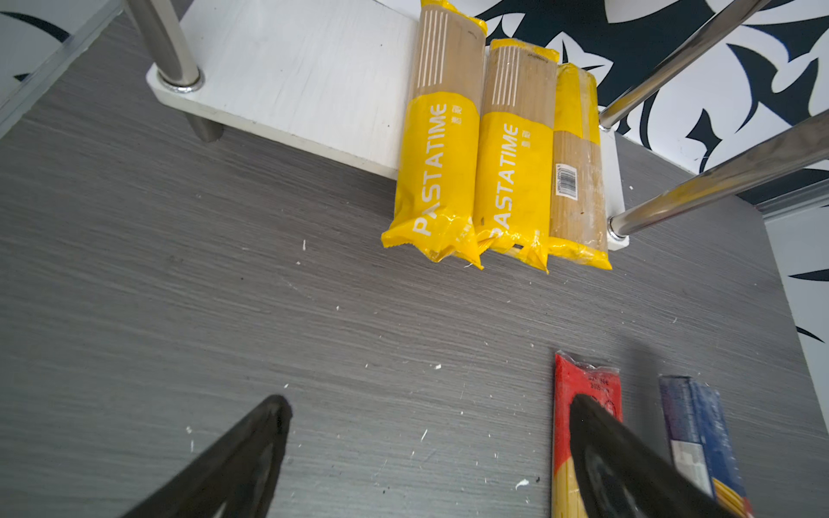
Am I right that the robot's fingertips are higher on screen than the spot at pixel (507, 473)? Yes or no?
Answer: yes
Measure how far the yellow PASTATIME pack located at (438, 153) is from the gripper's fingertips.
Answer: about 19.8 centimeters
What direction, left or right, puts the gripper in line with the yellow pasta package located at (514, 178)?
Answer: right
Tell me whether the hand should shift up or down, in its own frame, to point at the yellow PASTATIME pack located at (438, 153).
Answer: up
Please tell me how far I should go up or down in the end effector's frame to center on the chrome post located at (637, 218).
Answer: 2.9 centimeters down
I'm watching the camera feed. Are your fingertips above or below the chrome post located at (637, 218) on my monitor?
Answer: below
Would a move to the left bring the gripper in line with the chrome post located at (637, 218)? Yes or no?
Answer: no
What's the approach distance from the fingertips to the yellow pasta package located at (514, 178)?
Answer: about 22.0 centimeters
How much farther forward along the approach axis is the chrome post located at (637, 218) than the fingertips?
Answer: about 24.3 centimeters
